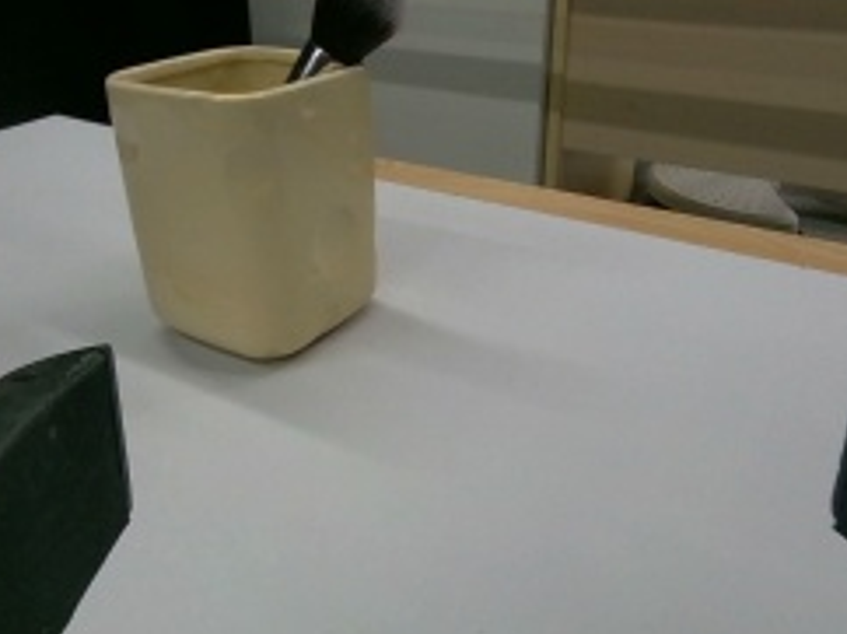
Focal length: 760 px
From the image, the width of the cup at (246, 145) is estimated at 98 mm.
The cup at (246, 145) appears at a camera distance of 260 mm.
